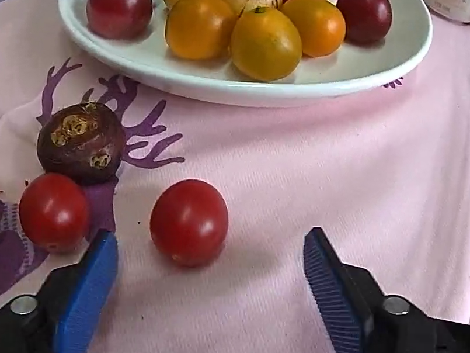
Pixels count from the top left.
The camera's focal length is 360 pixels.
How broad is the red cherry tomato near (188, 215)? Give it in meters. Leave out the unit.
0.028
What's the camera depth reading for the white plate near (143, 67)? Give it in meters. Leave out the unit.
0.151
